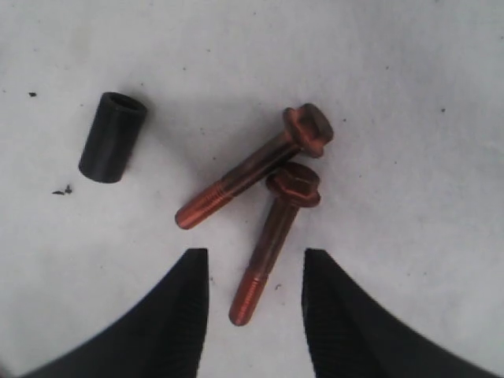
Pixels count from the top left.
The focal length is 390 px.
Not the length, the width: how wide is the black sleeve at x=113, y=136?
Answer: ~0.7 inches.
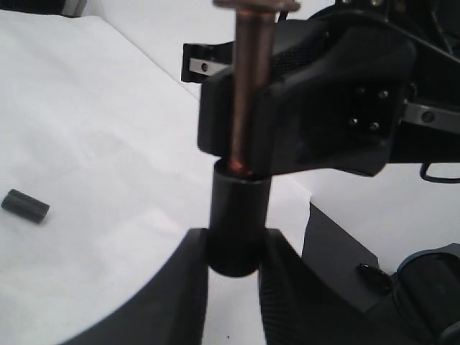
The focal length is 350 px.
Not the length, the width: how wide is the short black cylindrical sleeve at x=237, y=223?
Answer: ~0.6 inches.
